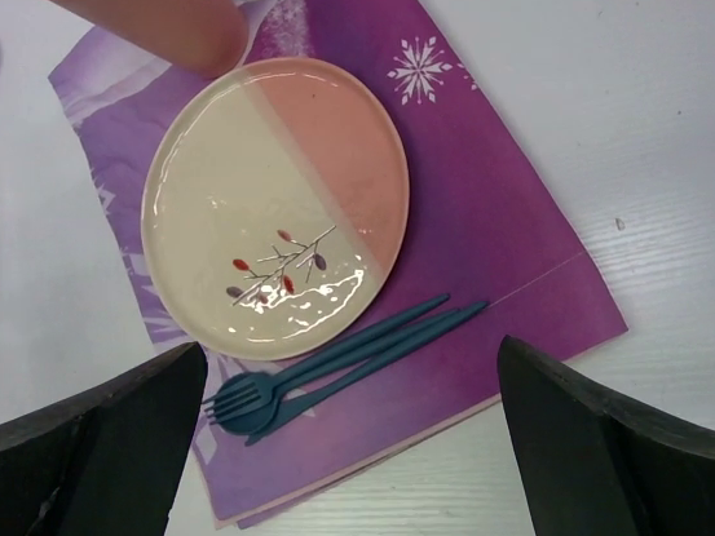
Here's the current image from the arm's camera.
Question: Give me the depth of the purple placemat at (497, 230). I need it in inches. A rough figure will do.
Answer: About 12 in

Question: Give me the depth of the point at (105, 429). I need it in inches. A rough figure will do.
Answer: About 4 in

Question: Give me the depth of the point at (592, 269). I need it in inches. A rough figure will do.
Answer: About 11 in

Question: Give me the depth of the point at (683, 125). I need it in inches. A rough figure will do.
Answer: About 11 in

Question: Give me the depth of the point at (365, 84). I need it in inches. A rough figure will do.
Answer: About 13 in

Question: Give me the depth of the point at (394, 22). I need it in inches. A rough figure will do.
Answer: About 13 in

